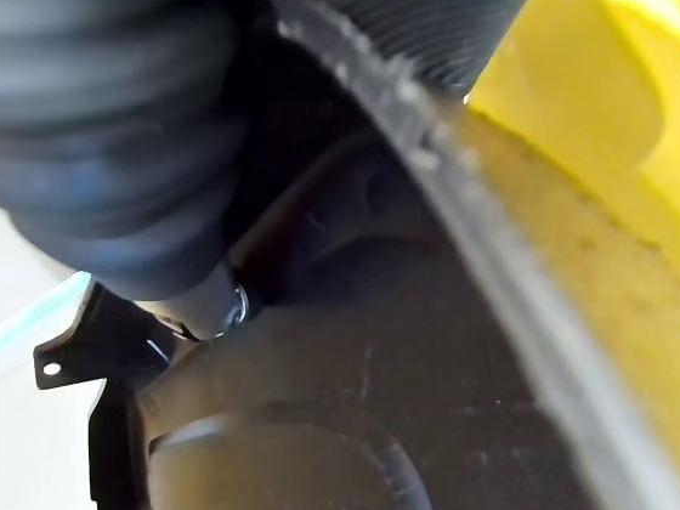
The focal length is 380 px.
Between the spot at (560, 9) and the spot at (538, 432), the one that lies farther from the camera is the spot at (560, 9).
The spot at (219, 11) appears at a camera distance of 0.05 m.
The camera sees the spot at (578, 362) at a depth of 0.07 m.
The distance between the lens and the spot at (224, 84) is 0.06 m.
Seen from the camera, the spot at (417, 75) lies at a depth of 0.07 m.
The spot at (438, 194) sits 0.08 m from the camera.
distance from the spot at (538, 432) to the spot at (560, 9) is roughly 0.12 m
